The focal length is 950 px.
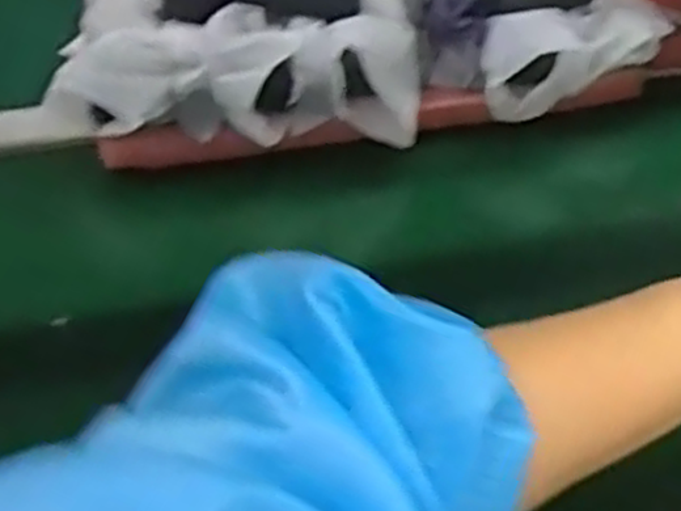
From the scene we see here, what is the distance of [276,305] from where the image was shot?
0.889 feet

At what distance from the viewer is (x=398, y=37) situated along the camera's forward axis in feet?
2.336

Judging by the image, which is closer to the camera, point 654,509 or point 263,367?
point 263,367

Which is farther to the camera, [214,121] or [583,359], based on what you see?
[214,121]

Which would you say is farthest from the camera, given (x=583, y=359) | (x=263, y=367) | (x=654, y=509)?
(x=654, y=509)

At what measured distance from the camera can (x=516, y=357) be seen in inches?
11.69

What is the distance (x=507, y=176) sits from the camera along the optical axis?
791 mm

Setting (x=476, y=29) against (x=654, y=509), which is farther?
(x=476, y=29)

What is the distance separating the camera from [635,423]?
1.028 ft

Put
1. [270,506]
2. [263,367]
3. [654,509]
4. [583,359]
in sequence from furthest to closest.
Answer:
1. [654,509]
2. [583,359]
3. [263,367]
4. [270,506]

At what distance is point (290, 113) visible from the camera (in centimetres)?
70.2

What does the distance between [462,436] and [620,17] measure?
60.1 cm

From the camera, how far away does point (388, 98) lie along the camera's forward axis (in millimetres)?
707

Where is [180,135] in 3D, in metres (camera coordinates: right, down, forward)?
(-0.112, -0.087, 0.708)

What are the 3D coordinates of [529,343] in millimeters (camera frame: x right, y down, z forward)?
(60, 28, 300)

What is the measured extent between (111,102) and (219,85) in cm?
7.5

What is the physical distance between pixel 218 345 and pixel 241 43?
50.4cm

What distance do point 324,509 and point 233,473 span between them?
0.078ft

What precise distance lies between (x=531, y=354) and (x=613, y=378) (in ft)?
0.100

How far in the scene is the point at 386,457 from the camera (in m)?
0.247

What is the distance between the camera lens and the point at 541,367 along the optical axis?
299 millimetres

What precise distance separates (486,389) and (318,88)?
1.593ft

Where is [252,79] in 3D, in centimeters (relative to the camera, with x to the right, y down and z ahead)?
(-6.2, -12.8, 70.0)
